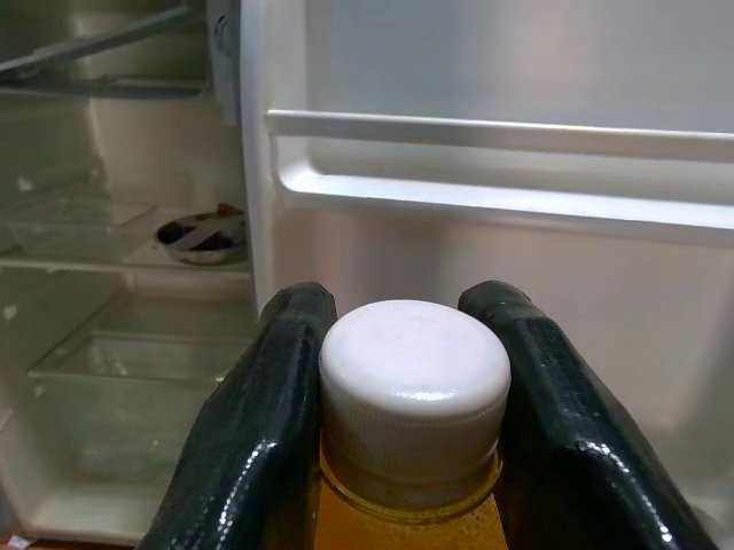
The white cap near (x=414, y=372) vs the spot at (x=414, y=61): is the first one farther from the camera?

No

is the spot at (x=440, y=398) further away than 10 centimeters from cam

No

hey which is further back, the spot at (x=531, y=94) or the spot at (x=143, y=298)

The spot at (x=143, y=298)

